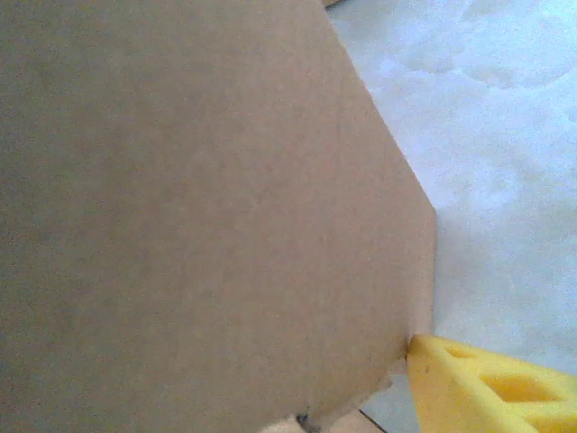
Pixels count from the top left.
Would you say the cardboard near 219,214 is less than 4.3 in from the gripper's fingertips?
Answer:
yes
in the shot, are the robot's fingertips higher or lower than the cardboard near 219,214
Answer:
lower
